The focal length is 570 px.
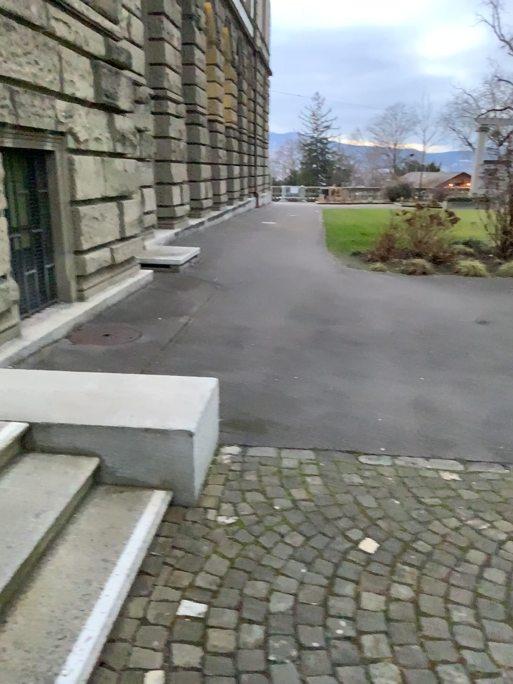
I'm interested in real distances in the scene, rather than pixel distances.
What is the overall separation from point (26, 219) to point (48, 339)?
1043mm

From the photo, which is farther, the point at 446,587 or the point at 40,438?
the point at 40,438

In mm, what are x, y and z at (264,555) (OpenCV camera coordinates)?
(38, 919, 2359)

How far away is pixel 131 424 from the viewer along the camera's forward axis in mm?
2611

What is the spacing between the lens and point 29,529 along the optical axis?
6.95 feet

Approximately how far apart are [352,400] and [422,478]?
3.49 ft

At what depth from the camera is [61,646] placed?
5.87ft

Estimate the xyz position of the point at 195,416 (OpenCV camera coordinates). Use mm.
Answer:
(-289, 395, 2723)

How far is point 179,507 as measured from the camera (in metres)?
2.65

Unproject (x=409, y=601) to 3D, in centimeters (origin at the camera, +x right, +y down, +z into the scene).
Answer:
(57, 100, 212)

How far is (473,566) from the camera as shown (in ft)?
7.60

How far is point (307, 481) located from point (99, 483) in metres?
1.04

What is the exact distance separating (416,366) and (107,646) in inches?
138

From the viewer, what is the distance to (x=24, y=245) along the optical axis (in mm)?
4812

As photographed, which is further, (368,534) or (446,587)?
(368,534)

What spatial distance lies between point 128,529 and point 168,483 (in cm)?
35

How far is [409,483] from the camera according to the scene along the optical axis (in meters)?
2.94

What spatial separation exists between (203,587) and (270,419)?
157 cm

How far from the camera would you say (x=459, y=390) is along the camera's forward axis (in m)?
4.26

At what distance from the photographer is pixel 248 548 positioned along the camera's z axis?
2.40 m
